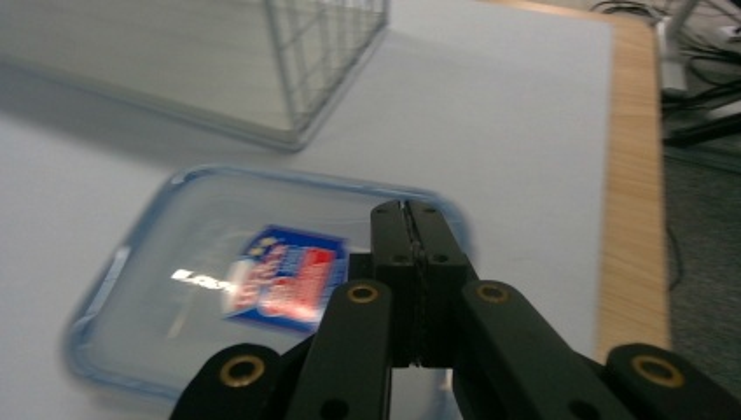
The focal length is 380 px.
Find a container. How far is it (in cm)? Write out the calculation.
Pixel: (238, 65)
Opposite edges: (42, 74), (350, 74)
Size in the image = 350 - 42 = 308 px
Real size ≈ 22.5 cm
Depth = focal length · real size / size in the image = 380 · 22.5 / 308 = 27.8 cm
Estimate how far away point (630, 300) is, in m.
0.182
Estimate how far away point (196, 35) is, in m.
0.290
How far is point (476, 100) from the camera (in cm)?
25.7
